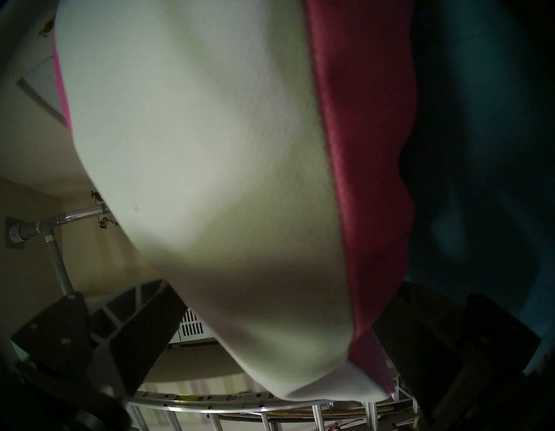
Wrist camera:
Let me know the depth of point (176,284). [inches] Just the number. 2.4
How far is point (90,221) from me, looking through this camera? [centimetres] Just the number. 207.6
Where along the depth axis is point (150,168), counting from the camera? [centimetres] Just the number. 4.7
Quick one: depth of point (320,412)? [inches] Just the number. 40.9
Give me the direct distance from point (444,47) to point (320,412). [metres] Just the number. 1.574
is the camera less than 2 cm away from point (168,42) Nope
